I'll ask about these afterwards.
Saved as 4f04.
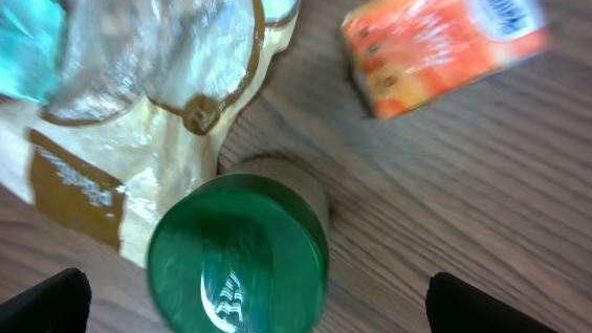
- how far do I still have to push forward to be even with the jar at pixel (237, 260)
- 12 mm
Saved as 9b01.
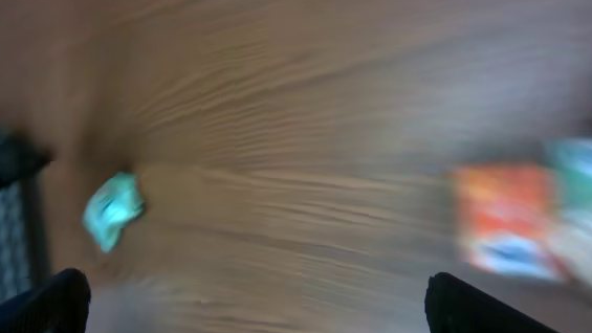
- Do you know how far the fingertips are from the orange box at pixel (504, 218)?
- 218 mm
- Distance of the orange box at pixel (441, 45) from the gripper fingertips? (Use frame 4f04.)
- 126 mm
